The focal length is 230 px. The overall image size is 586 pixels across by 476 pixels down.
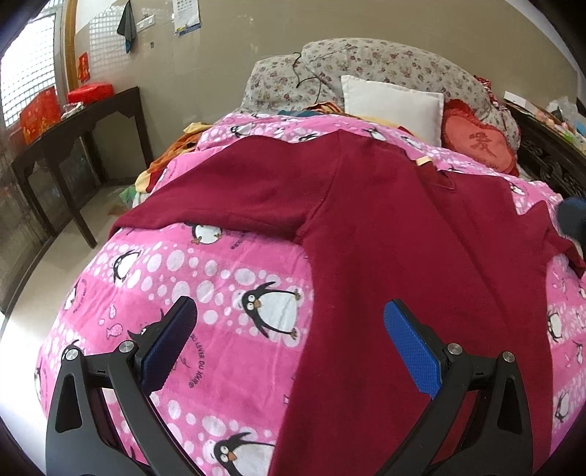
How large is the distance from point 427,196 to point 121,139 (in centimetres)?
202.4

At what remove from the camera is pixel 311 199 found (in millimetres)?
238

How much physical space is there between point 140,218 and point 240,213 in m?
0.17

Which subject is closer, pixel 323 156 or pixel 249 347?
pixel 249 347

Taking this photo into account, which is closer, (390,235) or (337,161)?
(390,235)

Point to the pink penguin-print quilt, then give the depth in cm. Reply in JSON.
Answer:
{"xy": [205, 278], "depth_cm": 19.7}

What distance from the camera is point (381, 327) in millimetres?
168

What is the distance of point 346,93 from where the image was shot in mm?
686

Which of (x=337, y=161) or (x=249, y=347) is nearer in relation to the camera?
(x=249, y=347)

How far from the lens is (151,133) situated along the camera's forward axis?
4.264ft

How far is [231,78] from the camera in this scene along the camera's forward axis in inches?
39.32

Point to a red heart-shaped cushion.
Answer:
(480, 143)

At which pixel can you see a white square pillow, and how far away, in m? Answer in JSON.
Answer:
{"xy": [392, 106], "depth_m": 0.625}

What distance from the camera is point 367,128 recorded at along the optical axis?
36.0 centimetres

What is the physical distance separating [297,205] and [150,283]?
0.17 metres

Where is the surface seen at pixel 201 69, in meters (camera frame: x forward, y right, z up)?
(0.967, -0.514, 0.989)

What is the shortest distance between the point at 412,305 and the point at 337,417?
112mm

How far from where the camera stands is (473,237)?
19.9 cm

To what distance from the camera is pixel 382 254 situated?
0.672 feet

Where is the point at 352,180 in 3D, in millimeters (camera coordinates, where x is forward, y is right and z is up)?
(249, 72, 68)

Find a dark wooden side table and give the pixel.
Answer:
[81,121]
